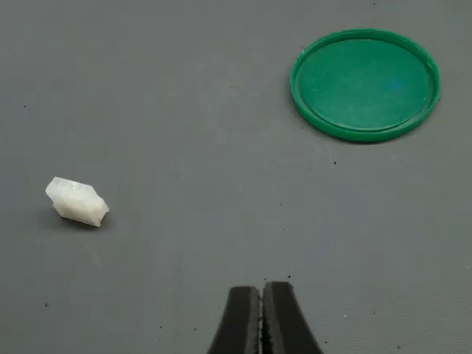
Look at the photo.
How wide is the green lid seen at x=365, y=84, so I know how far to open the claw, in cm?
Around 8.7 cm.
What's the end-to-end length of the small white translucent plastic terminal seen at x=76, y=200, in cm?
Around 3.3 cm.
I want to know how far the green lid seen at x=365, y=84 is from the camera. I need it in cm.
Around 31.1 cm.
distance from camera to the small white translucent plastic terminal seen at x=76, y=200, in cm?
Around 26.4 cm.
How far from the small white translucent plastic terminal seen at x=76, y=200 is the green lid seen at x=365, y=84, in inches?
Around 7.2 in.
